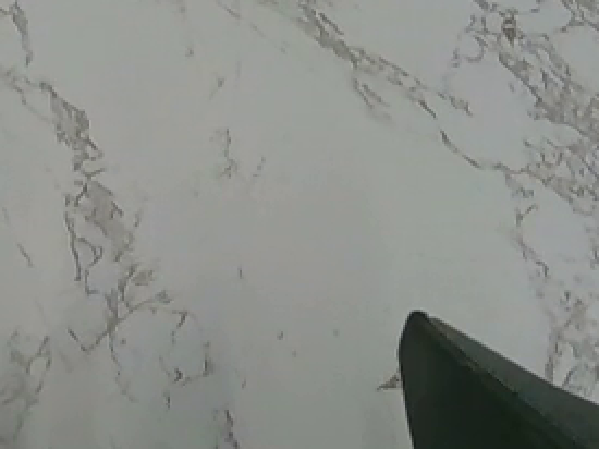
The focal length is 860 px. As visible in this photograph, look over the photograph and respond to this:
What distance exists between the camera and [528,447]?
0.342ft

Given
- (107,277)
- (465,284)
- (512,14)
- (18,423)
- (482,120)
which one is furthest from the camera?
(512,14)

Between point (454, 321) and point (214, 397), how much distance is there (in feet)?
0.236

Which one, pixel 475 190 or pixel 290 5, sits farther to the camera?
pixel 290 5

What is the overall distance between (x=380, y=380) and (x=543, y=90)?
4.85 inches

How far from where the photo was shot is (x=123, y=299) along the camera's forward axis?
232mm

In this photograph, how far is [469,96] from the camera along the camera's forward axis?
0.960ft

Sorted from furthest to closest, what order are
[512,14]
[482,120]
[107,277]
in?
[512,14]
[482,120]
[107,277]

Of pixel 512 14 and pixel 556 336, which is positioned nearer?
pixel 556 336

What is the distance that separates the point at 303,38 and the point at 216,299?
104 millimetres

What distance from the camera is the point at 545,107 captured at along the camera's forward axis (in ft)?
0.970

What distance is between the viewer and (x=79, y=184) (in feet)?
0.816

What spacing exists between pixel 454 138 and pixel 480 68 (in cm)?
3.2

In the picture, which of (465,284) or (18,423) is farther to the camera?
(465,284)

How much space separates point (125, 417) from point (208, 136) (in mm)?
93

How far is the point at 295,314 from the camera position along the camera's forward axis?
0.240m

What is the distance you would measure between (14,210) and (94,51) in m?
0.065

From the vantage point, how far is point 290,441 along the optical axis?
0.221 m

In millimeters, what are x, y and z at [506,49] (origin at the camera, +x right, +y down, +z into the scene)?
(70, -60, 307)

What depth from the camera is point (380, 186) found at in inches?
10.54

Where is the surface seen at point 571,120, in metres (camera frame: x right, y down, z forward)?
(0.087, -0.034, 0.295)

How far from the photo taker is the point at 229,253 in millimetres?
246

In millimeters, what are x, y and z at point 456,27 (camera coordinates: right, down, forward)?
(53, -68, 308)
